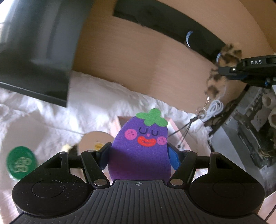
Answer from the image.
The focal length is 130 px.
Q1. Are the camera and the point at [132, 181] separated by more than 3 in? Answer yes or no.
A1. No

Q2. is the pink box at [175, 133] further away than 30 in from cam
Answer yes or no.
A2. No

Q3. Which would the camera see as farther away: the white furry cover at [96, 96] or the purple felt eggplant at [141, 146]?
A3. The white furry cover

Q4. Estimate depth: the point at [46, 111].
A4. About 12.0 in

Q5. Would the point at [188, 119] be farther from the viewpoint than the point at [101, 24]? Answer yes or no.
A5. Yes

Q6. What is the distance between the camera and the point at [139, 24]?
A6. About 11.0 in

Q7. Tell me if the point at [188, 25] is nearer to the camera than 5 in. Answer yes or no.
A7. No

